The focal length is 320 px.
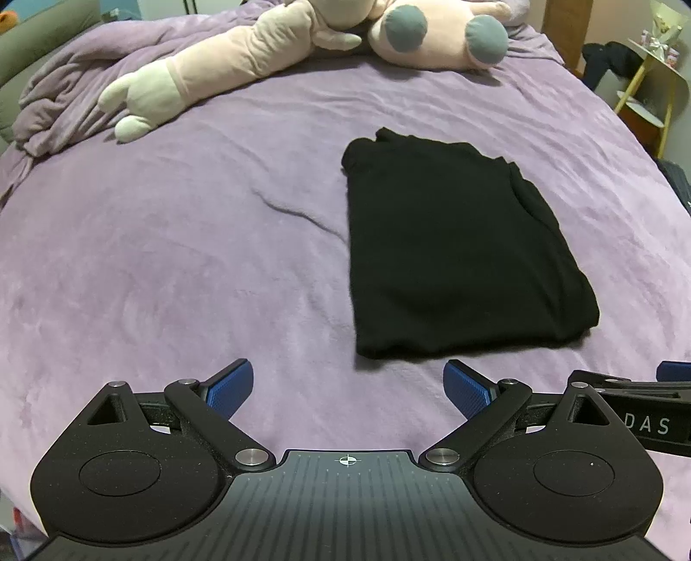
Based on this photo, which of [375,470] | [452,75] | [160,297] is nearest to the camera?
[375,470]

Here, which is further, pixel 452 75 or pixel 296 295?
pixel 452 75

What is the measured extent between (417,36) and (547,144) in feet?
1.008

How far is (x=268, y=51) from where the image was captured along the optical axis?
0.515m

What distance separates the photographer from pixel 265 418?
0.725ft

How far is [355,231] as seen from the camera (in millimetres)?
282

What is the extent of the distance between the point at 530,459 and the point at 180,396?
93 mm

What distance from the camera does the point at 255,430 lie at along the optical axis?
8.52 inches

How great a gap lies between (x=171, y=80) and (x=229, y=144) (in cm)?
25.6

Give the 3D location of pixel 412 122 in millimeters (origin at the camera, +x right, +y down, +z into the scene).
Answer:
(98, -241, 431)

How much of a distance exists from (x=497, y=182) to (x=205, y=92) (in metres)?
0.570

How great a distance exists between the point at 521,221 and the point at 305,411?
256mm

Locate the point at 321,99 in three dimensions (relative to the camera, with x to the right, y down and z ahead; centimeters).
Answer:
(-4.3, -31.7, 49.0)

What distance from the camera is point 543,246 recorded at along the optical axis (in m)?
0.256

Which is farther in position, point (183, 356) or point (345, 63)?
point (345, 63)

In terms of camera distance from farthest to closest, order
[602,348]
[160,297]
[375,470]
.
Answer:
1. [160,297]
2. [602,348]
3. [375,470]

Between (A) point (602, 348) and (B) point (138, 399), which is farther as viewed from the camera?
(A) point (602, 348)

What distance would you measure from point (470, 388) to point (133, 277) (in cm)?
34.2

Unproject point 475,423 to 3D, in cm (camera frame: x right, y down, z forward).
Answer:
(3.3, 3.5, 7.2)

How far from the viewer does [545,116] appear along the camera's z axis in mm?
450

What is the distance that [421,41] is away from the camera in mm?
469

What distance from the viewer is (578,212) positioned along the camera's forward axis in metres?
0.322

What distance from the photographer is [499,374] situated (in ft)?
0.745
